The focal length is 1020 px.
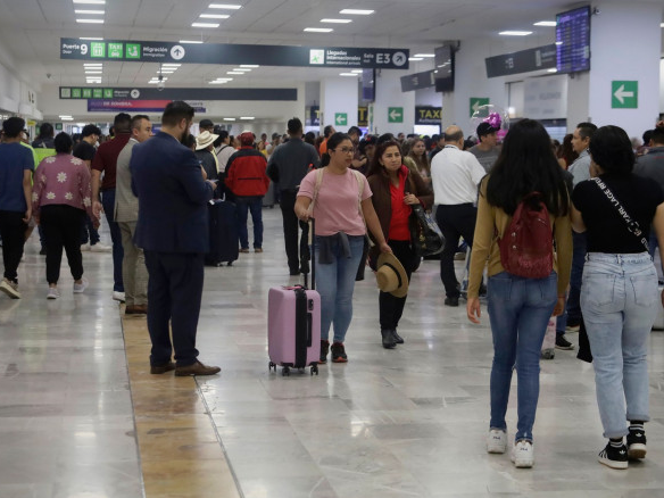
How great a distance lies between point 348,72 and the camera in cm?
3071

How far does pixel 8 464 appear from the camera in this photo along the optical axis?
469 cm

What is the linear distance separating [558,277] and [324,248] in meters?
2.30

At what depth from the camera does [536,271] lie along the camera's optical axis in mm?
4529

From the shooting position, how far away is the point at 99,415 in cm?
560

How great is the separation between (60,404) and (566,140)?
5158 mm

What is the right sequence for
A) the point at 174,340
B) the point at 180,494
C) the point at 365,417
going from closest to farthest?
1. the point at 180,494
2. the point at 365,417
3. the point at 174,340

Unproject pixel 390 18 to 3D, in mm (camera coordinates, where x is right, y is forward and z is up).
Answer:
(1106, 19282, 4350)

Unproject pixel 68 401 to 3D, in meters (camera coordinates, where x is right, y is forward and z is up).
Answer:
(-1.52, 5.92, -0.88)

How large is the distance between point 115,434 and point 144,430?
156mm

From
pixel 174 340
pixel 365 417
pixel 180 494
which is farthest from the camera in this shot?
pixel 174 340

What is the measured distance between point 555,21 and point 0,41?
13.1m

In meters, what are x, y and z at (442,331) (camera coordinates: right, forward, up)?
(0.92, 8.43, -0.68)

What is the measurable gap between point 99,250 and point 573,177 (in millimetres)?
8724

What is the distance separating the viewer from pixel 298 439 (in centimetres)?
512

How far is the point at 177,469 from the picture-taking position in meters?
4.63

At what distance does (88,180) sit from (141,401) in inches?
165

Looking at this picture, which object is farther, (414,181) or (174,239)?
(414,181)

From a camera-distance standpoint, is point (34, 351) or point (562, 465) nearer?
point (562, 465)

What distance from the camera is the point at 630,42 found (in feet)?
53.9

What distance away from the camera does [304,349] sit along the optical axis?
6558 mm

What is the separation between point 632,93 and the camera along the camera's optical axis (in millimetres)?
16488

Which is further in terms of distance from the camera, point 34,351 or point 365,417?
point 34,351
